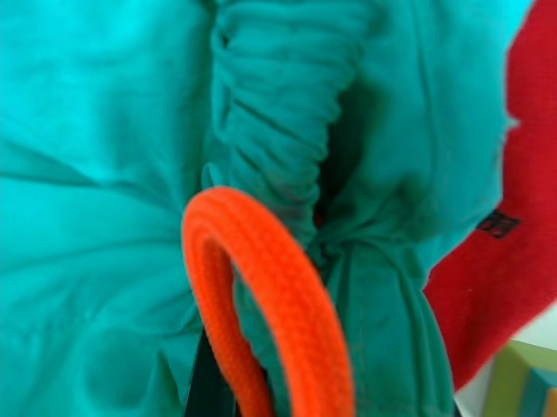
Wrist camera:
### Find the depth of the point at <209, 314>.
~6.7 centimetres

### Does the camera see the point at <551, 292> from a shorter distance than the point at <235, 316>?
no

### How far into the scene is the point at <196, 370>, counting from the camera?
~6.5 centimetres

